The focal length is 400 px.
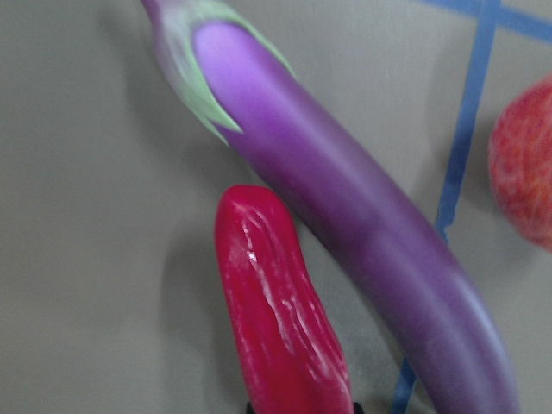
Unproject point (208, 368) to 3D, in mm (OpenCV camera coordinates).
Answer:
(-31, 73, 184)

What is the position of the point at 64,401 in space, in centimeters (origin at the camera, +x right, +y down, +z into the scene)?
(-9.3, 8.5, 17.5)

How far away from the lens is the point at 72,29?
0.531ft

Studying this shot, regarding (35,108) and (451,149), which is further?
(451,149)

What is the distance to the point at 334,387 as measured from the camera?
0.137 meters

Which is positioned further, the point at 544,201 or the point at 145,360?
the point at 145,360

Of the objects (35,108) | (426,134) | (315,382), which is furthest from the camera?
(426,134)

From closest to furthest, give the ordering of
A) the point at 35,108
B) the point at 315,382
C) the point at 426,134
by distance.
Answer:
the point at 315,382
the point at 35,108
the point at 426,134

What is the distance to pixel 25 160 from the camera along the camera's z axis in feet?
0.537

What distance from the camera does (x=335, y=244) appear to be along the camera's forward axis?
17.0cm

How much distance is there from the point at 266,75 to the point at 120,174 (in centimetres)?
7.4

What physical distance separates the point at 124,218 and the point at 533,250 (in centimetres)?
20.0

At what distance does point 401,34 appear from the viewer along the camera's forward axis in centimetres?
18.3

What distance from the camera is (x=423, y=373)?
7.33 inches

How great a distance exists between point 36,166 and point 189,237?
0.068 meters

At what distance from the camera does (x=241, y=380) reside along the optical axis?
187mm

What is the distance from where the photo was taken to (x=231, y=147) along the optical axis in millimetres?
176

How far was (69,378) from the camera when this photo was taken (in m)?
0.175

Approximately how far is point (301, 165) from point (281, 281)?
0.153 ft

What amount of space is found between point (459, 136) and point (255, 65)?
0.344 feet

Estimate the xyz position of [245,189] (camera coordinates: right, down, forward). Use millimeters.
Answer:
(-11, -7, 146)

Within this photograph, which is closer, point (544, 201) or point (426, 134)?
point (544, 201)

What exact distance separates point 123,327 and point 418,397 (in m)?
0.148
